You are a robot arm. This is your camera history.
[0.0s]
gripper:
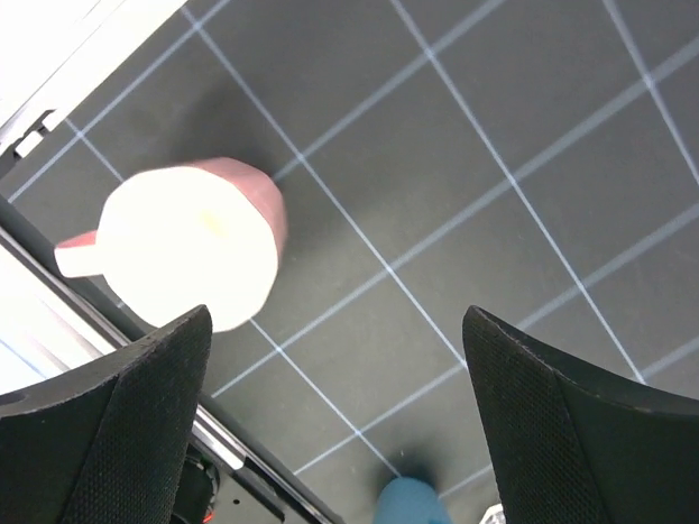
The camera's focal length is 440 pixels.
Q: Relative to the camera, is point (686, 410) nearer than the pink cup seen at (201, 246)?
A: Yep.
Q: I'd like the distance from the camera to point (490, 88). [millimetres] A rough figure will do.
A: 295 millimetres.
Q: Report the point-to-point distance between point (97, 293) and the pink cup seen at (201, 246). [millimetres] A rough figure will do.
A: 185 millimetres.
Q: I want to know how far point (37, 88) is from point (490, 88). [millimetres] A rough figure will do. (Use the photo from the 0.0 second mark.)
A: 304 millimetres.
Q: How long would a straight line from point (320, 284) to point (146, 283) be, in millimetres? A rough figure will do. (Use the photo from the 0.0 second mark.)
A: 147 millimetres.
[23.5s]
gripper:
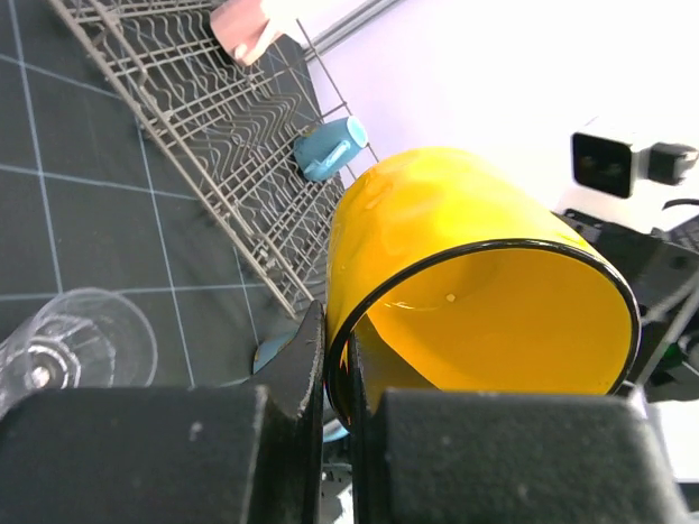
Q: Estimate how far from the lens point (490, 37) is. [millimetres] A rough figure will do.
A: 792 millimetres.
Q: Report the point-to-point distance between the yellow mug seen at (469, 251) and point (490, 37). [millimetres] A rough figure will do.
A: 828 millimetres.
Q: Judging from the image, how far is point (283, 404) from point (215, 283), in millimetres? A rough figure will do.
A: 448 millimetres.
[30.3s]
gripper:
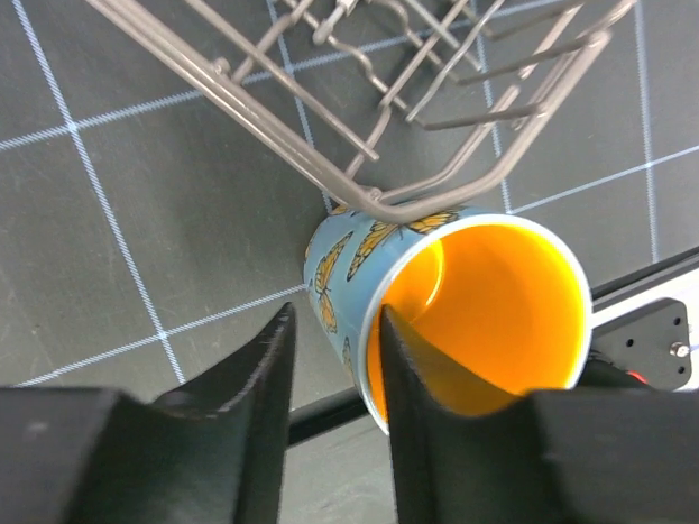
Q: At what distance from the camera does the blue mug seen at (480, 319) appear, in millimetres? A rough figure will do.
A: 200 millimetres.
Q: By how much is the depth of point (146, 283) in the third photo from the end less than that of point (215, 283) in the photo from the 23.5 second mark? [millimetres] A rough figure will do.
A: 291 millimetres.
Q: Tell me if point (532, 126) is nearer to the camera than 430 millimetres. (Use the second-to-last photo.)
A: Nope.
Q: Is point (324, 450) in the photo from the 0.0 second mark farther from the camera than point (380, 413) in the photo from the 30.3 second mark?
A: Yep.
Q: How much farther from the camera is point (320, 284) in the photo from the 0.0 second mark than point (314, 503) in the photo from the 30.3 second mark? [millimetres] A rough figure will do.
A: 61 millimetres.
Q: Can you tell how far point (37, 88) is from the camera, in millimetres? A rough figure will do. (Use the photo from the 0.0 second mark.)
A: 291 millimetres.
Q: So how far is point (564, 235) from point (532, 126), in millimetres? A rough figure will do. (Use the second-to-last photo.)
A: 730 millimetres.
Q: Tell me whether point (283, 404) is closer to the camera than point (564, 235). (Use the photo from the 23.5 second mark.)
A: Yep.
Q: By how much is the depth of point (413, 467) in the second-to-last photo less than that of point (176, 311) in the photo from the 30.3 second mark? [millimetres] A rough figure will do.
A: 195 millimetres.
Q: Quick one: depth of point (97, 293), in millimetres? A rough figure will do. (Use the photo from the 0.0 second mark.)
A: 333 millimetres.
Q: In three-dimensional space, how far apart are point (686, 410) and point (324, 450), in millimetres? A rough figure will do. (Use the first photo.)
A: 354 millimetres.
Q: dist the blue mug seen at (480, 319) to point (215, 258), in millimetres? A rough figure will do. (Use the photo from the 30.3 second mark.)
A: 135 millimetres.
